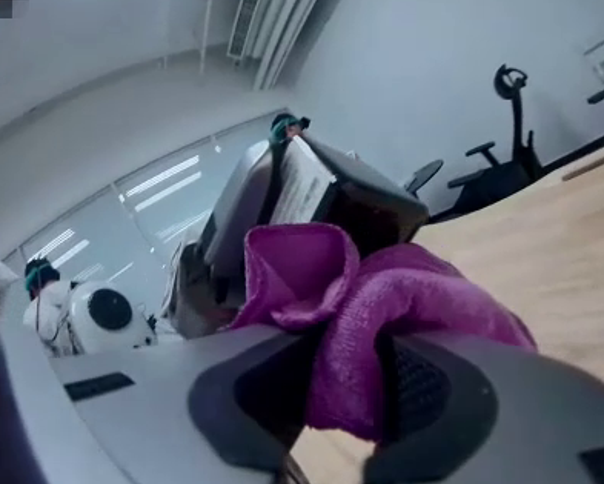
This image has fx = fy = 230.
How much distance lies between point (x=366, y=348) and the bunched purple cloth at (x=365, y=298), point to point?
0.7 inches.
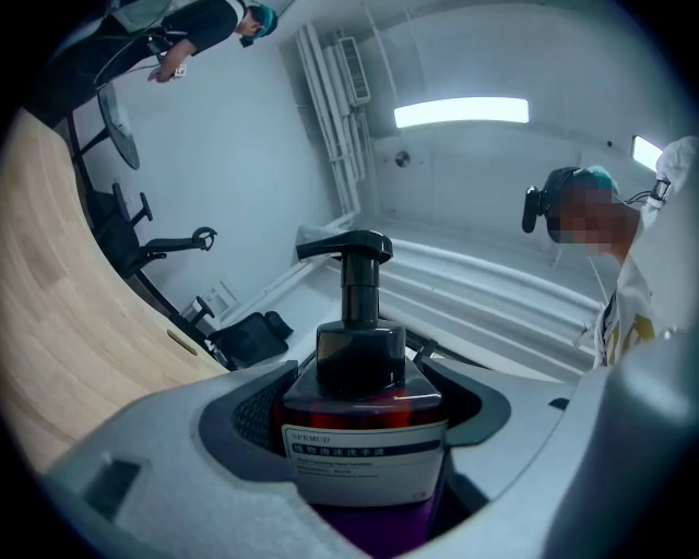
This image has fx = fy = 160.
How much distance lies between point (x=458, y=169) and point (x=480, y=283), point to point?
57.4 inches.
